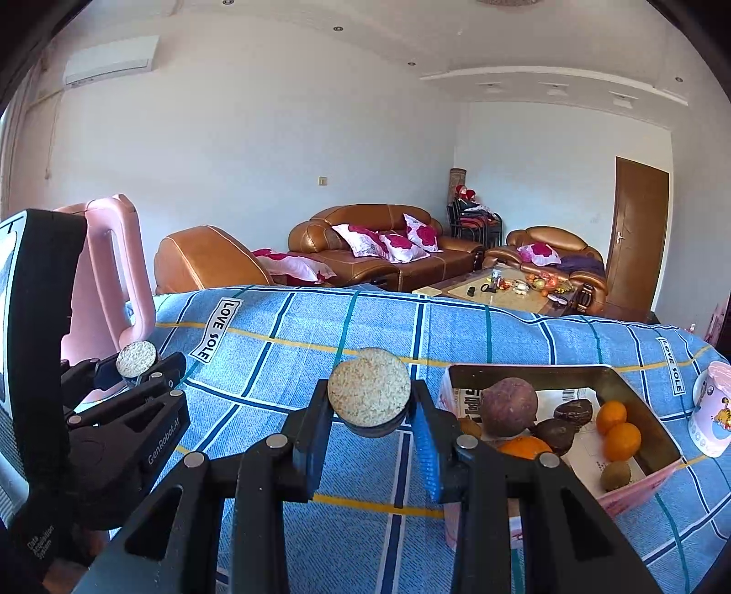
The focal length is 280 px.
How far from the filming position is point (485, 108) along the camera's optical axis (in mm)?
3283

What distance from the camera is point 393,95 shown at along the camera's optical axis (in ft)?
8.890

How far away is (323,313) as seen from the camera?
1.043 feet

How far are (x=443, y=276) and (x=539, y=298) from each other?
47.20 inches

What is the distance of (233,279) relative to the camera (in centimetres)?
92.0

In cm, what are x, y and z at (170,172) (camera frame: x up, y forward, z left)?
(106.5, 150.5, 147.9)

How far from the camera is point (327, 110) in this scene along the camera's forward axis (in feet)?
7.368

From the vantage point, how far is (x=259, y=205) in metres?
2.144

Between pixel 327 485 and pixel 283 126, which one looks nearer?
pixel 327 485

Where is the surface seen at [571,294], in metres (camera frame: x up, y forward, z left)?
(0.153, 1.680, -1.495)

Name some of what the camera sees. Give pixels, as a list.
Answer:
- tin box (640,398)

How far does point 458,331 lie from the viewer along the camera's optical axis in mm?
293

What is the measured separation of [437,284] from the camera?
1658 millimetres

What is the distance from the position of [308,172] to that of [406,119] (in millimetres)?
1711

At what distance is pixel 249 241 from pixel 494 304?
1.941 metres

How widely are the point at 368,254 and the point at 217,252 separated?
133.5 cm

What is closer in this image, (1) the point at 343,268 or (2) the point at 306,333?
(2) the point at 306,333

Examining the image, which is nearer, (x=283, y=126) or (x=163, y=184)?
(x=163, y=184)
